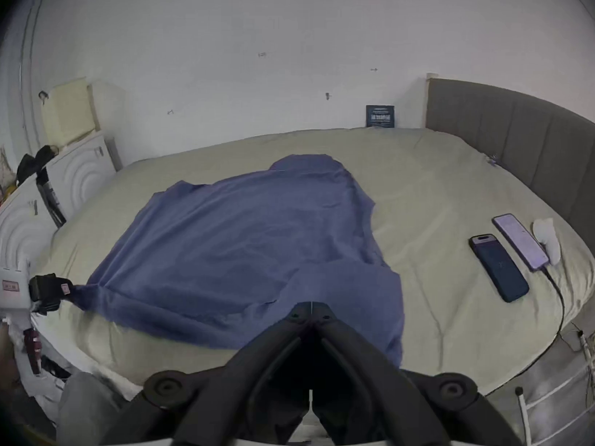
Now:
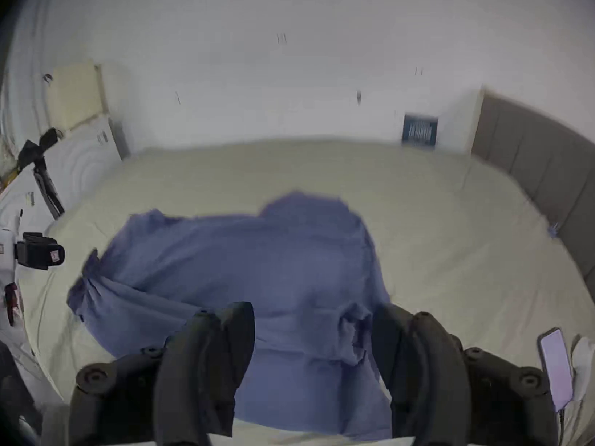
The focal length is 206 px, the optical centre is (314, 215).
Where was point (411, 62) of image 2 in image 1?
[366, 62]
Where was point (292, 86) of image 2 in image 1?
[272, 91]
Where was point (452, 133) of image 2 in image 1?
[407, 115]
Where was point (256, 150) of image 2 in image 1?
[248, 144]
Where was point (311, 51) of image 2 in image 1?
[285, 62]
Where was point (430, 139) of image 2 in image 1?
[389, 121]
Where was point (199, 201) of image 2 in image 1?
[215, 176]
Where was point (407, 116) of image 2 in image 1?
[368, 106]
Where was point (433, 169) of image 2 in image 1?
[391, 139]
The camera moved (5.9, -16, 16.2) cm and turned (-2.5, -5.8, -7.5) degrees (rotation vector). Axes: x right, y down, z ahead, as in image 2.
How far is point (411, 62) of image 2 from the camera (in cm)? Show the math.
Match in image 1: (366, 62)
Lens distortion: too large to triangulate
Depth by eye: about 67.5 cm
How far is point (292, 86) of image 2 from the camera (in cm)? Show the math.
Match in image 1: (272, 91)
Lens distortion: too large to triangulate
Depth by eye: about 81.9 cm
